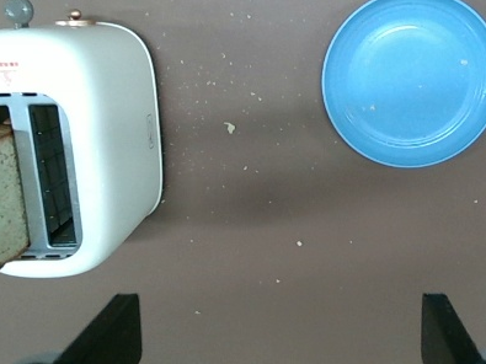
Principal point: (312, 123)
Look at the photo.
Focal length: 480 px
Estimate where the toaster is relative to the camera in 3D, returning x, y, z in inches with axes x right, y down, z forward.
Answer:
(-7.8, -1.3, 15.3)
